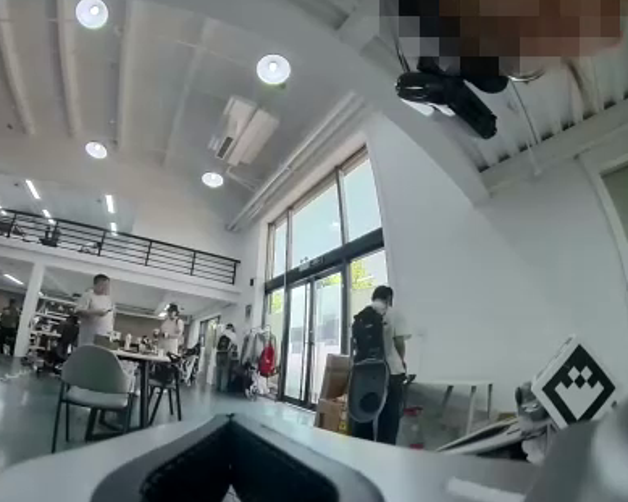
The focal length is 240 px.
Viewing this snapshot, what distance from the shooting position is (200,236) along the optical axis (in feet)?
21.574

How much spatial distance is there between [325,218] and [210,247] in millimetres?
3619

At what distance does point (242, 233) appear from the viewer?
7.373m

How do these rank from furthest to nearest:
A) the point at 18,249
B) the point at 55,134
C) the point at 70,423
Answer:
the point at 55,134 → the point at 18,249 → the point at 70,423

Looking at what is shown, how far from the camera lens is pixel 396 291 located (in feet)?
9.794

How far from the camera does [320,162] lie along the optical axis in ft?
16.420

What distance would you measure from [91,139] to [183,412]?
734.1cm

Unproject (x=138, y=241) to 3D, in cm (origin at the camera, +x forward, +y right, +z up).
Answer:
(534.4, -452.5, 42.6)

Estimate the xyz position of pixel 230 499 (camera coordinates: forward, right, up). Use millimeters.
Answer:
(853, -351, -1339)

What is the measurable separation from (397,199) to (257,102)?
361.1 centimetres

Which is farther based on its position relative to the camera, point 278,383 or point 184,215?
point 184,215

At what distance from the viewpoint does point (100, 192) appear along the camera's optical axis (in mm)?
4943

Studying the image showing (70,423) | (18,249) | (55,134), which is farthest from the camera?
(55,134)

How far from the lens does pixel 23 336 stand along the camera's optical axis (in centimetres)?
247.0

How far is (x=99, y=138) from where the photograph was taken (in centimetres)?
480.9

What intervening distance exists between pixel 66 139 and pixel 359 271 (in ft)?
26.111

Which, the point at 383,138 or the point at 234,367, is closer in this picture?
the point at 383,138

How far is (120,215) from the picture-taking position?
6.007m

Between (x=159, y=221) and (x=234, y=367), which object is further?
(x=159, y=221)

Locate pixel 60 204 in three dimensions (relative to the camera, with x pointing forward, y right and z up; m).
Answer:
(5.006, -7.541, 1.927)

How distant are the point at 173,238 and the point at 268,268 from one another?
2.825 metres

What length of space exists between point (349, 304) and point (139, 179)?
631.8cm

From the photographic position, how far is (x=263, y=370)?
414.4 cm
